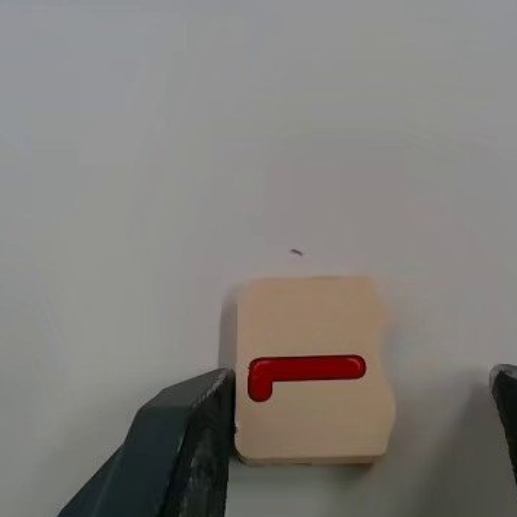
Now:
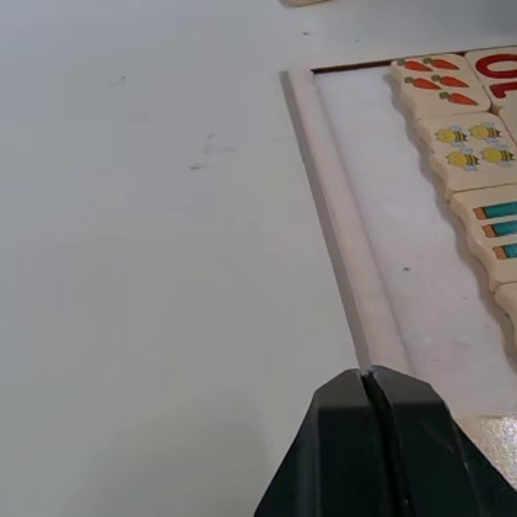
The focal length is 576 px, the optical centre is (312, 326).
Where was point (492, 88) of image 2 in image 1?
out of view
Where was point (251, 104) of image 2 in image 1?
out of view
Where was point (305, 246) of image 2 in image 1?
out of view
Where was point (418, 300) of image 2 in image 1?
out of view
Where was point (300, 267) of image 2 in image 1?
out of view
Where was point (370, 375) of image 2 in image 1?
on the gripper
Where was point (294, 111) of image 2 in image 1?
out of view
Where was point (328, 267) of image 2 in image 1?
out of view
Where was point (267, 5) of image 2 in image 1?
out of view
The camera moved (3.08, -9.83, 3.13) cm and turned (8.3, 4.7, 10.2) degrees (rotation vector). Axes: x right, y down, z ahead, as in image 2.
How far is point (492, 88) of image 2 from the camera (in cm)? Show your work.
In image 1: out of view, so can't triangulate
Estimated depth ≈ 20.8 cm
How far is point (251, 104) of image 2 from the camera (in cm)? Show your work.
In image 1: out of view, so can't triangulate
Estimated depth ≈ 21.3 cm
